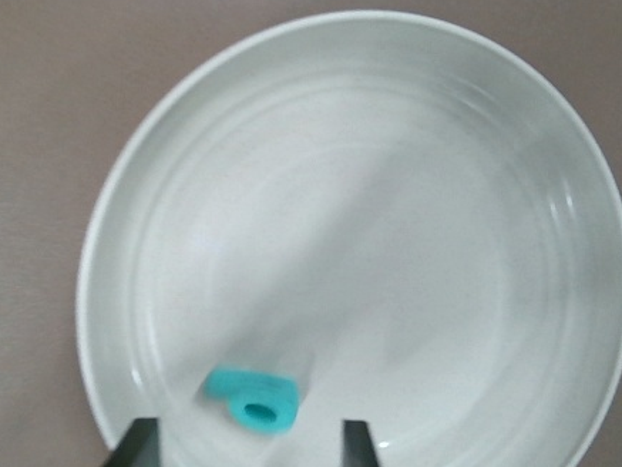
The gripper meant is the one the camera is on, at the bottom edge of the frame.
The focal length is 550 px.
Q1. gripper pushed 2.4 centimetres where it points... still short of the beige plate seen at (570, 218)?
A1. yes

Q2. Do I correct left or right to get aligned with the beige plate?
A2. right

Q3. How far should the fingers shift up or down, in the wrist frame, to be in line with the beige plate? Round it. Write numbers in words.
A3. seven centimetres up

